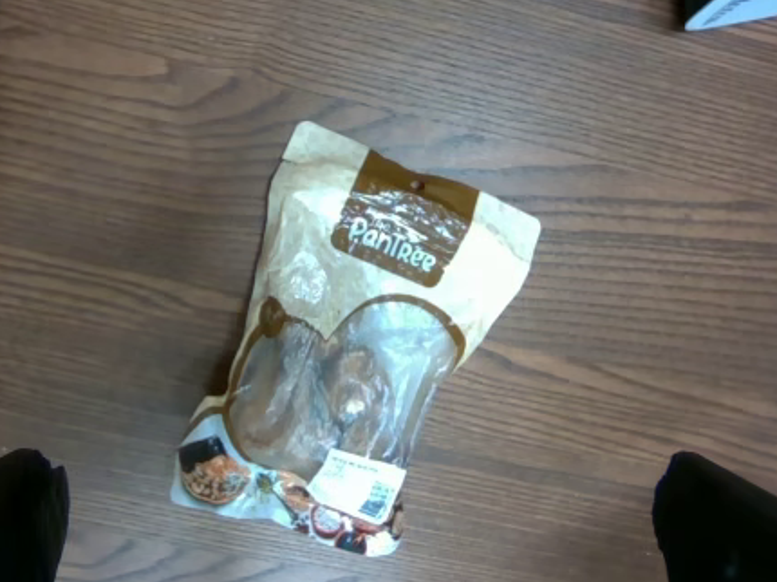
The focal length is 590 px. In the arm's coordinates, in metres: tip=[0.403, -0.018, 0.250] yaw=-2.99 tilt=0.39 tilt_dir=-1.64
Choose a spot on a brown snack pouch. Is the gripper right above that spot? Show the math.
Brown snack pouch: pixel (396, 250)
Going straight down, the gripper lands at: (300, 306)
Error right in the image: about 0.054 m
Error up in the image: about 0.030 m
Image right, in the arm's axes = (cos(yaw), sin(yaw)) = (cos(-2.99), sin(-2.99)) = (-0.989, -0.151)
Image up, in the arm's axes = (-sin(yaw), cos(yaw)) = (0.151, -0.989)
Move = error right * image right + error up * image up = 0.054 * (-0.989, -0.151) + 0.030 * (0.151, -0.989) = (-0.049, -0.038) m
New position = tip + move = (0.403, -0.018) + (-0.049, -0.038) = (0.354, -0.056) m
Length of the move = sqrt((-0.049)^2 + (-0.038)^2) = 0.062 m
Lined up (within 0.02 m)? 0.062 >= 0.02, so no
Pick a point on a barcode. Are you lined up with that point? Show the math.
Barcode: pixel (380, 494)
Going straight down, the gripper lands at: (300, 306)
Error right in the image: about 0.045 m
Error up in the image: about -0.107 m
Image right, in the arm's axes = (cos(yaw), sin(yaw)) = (cos(-2.99), sin(-2.99)) = (-0.989, -0.151)
Image up, in the arm's axes = (-sin(yaw), cos(yaw)) = (0.151, -0.989)
Move = error right * image right + error up * image up = 0.045 * (-0.989, -0.151) + (-0.107) * (0.151, -0.989) = (-0.061, 0.099) m
New position = tip + move = (0.403, -0.018) + (-0.061, 0.099) = (0.342, 0.081) m
Length of the move = sqrt((-0.061)^2 + 0.099^2) = 0.116 m
Lined up (within 0.02 m)? 0.116 >= 0.02, so no
